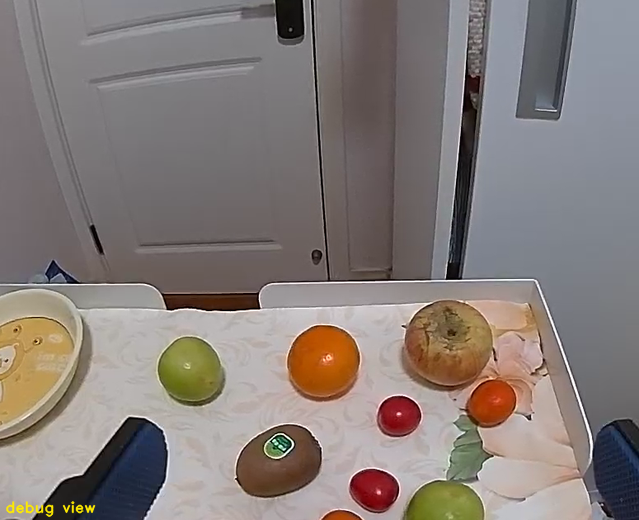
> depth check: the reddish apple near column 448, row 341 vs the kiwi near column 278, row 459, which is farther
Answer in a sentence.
The reddish apple is the more distant one.
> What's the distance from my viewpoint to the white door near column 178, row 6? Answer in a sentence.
Its depth is about 110.7 cm.
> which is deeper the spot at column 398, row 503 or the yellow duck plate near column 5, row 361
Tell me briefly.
The yellow duck plate near column 5, row 361, I'd say.
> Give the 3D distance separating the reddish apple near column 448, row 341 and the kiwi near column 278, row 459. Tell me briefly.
Roughly 15.8 cm in a straight line.
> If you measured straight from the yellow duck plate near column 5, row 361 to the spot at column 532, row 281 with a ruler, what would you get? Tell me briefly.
Straight line: 54.8 cm.
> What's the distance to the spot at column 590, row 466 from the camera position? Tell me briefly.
About 31.1 cm from the camera.
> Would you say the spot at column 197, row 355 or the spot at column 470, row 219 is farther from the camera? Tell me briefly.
The spot at column 470, row 219, by depth.
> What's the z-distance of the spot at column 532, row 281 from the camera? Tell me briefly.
45.3 cm, roughly.
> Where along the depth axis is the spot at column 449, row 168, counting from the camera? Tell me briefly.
47.8 cm or so.
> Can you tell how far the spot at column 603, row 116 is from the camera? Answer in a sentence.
It's roughly 42.8 cm from the lens.
